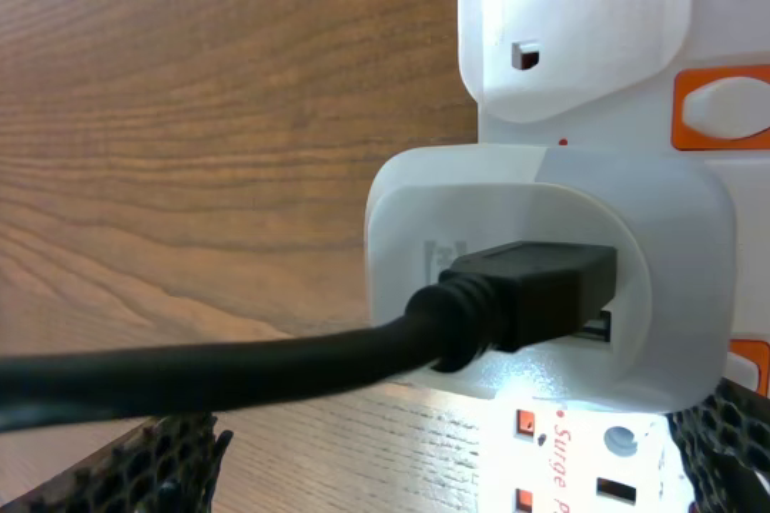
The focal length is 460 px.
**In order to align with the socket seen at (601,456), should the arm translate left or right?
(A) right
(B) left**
A

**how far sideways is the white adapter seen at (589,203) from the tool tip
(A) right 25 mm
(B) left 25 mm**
A

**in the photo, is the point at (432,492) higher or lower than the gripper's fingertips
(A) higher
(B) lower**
B

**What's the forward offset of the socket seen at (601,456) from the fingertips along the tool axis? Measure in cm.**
0.7 cm.

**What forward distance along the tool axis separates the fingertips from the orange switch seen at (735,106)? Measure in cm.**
2.0 cm.

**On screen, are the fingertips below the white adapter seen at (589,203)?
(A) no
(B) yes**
B

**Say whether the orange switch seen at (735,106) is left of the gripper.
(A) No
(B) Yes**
A

